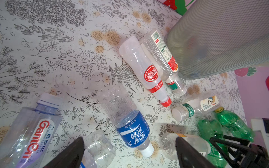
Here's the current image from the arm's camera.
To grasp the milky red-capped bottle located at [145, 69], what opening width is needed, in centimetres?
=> Around 5 cm, I'd say.
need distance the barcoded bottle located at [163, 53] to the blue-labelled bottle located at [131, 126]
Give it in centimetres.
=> Roughly 19 cm in a straight line.
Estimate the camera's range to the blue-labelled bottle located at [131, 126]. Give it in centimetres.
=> It's roughly 18 cm from the lens.
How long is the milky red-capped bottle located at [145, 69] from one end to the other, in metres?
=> About 0.21 m, I think.
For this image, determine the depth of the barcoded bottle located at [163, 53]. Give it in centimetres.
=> Roughly 25 cm from the viewpoint.
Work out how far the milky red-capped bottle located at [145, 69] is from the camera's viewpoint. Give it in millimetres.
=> Roughly 236 mm from the viewpoint.
